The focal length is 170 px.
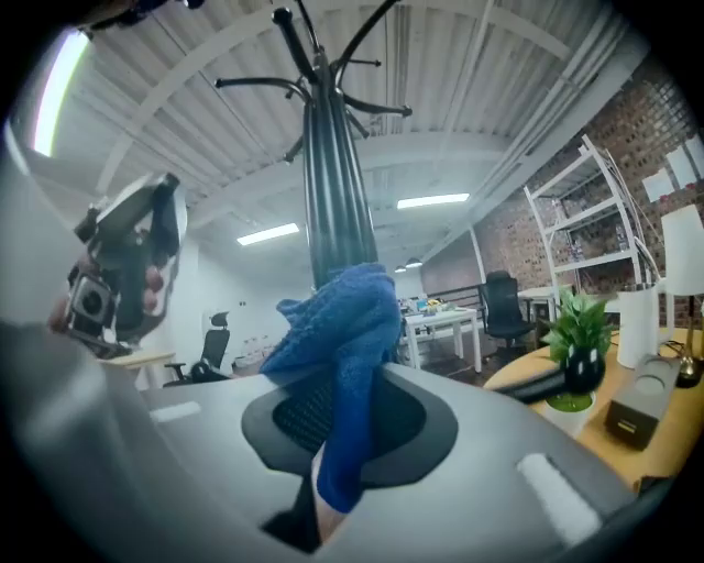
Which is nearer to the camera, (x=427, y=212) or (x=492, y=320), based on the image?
(x=492, y=320)

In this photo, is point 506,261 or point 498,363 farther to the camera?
point 506,261

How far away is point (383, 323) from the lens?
3.27 inches

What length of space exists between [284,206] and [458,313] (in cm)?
334.5

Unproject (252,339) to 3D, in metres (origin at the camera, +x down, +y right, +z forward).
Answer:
(1.464, -2.456, 3.420)

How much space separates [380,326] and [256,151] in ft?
8.326

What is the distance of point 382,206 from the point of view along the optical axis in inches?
137.37

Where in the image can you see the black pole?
(331, 188)

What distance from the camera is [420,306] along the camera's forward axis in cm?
263.6

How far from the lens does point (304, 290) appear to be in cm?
461.2

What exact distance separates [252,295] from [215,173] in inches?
117.20

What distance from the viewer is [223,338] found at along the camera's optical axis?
1443 mm

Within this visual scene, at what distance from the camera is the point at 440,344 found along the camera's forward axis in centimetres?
287.9

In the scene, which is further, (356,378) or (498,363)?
(498,363)

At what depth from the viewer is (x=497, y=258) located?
2.807 metres

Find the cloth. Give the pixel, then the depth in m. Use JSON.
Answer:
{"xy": [343, 331], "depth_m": 0.080}

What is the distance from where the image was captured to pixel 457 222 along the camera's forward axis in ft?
13.269

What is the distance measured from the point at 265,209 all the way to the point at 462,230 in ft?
15.263

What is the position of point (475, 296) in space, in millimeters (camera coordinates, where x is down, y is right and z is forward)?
(454, 2878, 3472)
